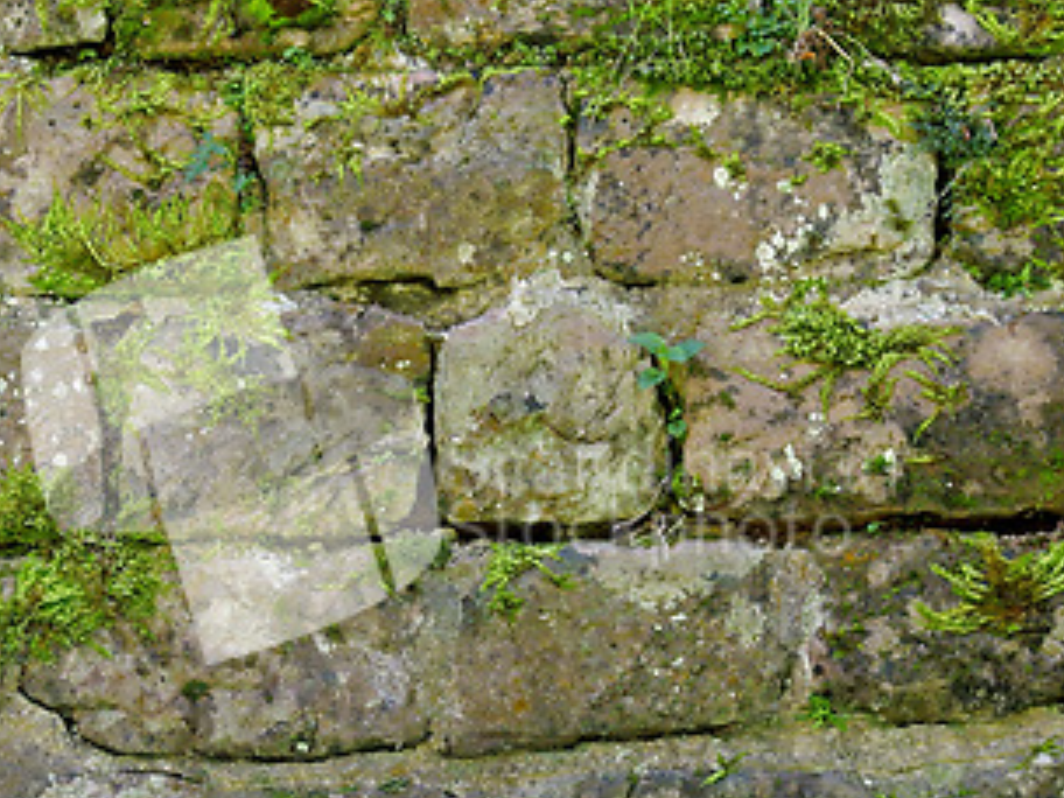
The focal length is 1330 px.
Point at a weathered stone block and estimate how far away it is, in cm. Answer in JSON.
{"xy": [953, 407], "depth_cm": 110.1}
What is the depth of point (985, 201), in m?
1.12
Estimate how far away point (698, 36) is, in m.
1.13
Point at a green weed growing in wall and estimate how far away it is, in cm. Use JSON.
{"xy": [1002, 586], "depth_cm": 109.9}
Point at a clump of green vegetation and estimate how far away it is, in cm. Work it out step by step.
Pixel: (120, 236)
Edges: (29, 257), (239, 208)
Size in the image = √((239 - 29)² + (257 - 208)²) = 216 px
Actual size ≈ 18.5 cm
Depth = focal length · actual size / size in the image = 1330 · 18.5 / 216 = 113.9 cm
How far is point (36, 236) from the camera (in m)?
1.15
